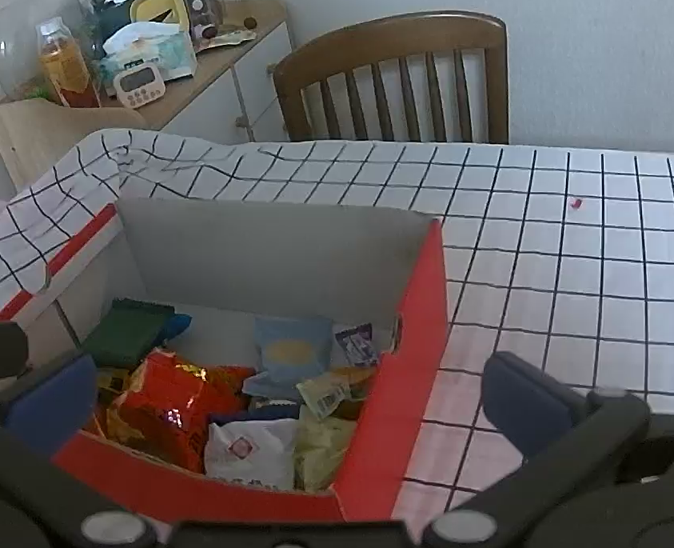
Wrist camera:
Find the depth of the point at (132, 305). Measure in metres.
0.450
Now determine: the point at (624, 190) or the point at (83, 247), which is farther from the camera?
point at (624, 190)
Which of these two is further from the camera: the point at (496, 30), the point at (108, 246)?
point at (496, 30)
What's the distance to the point at (69, 138) from the camera position? Measure in metres.
0.840
Please tell me the depth of the point at (484, 120) as seen from the camera. Measure in metres.
1.136
What's the 3D distance the point at (69, 138) to the point at (624, 190)? Measure in metres.
0.775
